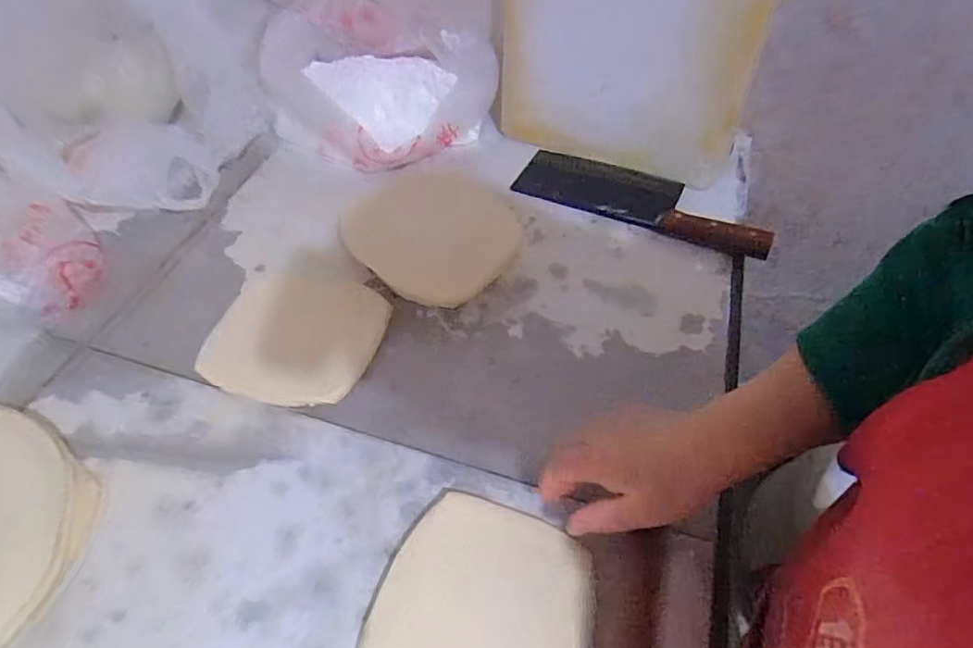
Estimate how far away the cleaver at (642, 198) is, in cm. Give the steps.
Endpoints: (525, 167), (773, 241)
Physical size ≈ 31.1 cm
Size in pixels = √((773 − 525)² + (241 − 167)²) = 259 px
Focal length ≈ 570 px
Distance from the camera = focal length × physical size / size in pixels = 570 × 31.1 / 259 = 68.4 cm
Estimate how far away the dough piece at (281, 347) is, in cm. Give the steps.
Endpoints: (204, 338), (383, 338)
Physical size ≈ 17.5 cm
Size in pixels = 383 − 204 = 179 px
Distance from the camera = focal length × physical size / size in pixels = 570 × 17.5 / 179 = 55.7 cm
